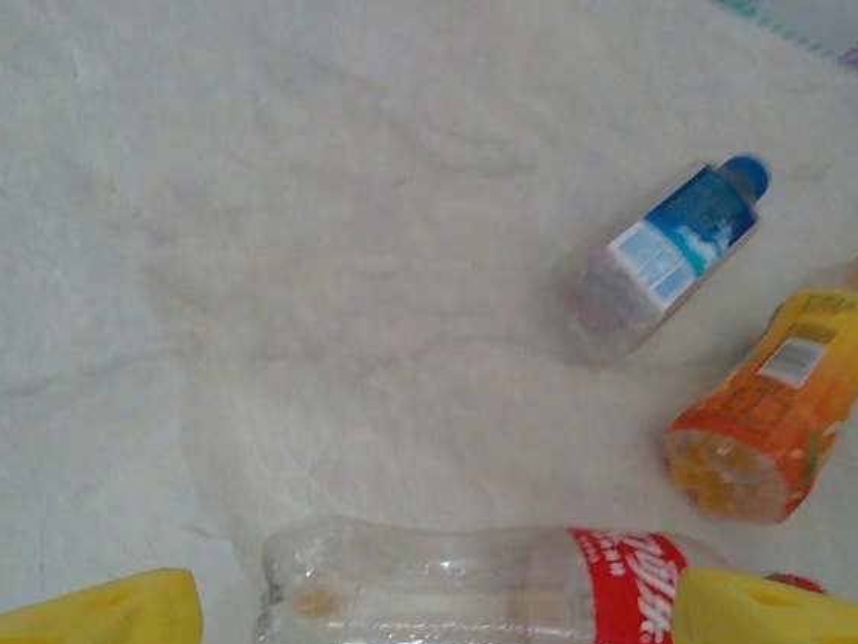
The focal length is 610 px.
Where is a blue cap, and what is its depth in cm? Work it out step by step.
Pixel: (746, 165)
Edge pixels: (735, 157), (766, 187)
Size in pixels = √((766 - 735)² + (187 - 157)²) = 43 px
True size ≈ 2.5 cm
Distance from the camera = focal length · true size / size in pixels = 610 · 2.5 / 43 = 35.5 cm
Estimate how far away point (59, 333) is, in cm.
26.2
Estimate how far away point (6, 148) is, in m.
0.284
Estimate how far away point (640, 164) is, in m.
0.387
